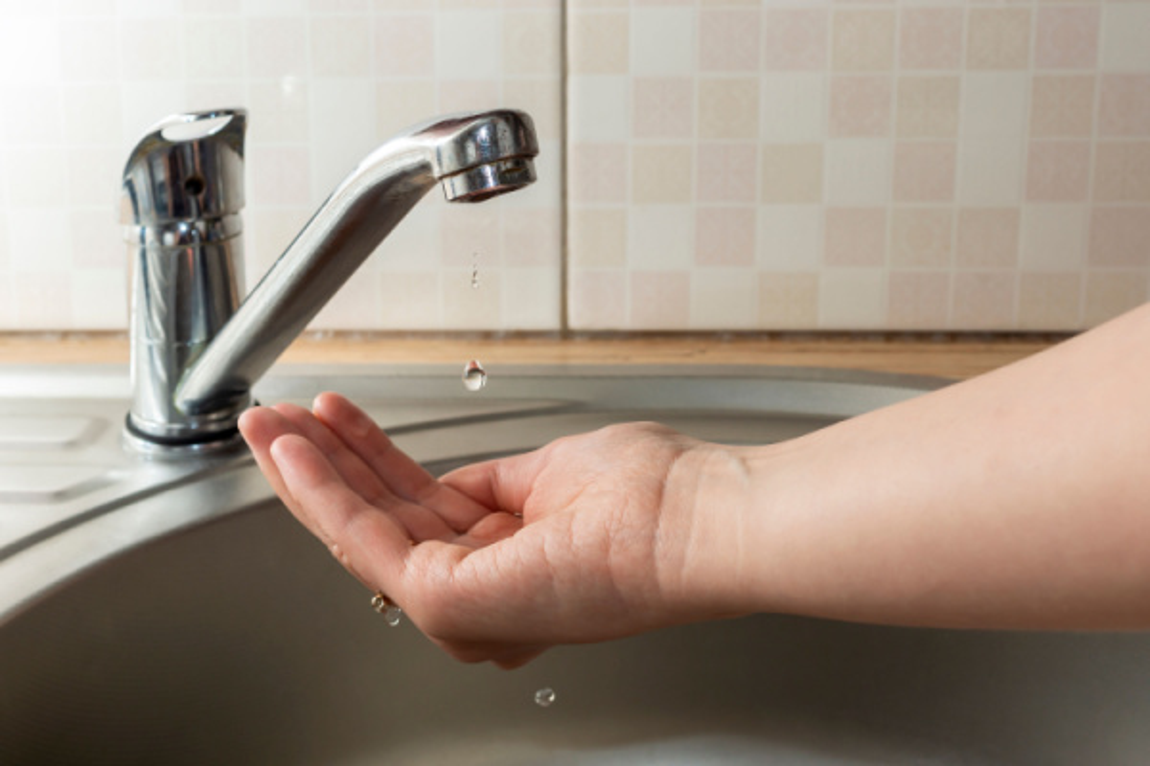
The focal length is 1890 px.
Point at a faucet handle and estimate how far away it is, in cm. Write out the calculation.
Position in the image: (186, 169)
Opposite edges: (121, 217), (246, 125)
Apparent size = √((246 - 121)² + (217 - 125)²) = 155 px
Physical size ≈ 6.0 cm
Depth = focal length · physical size / apparent size = 1890 · 6.0 / 155 = 73.2 cm
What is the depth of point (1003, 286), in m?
0.979
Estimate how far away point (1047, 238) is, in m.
0.972
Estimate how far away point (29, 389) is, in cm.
88.9
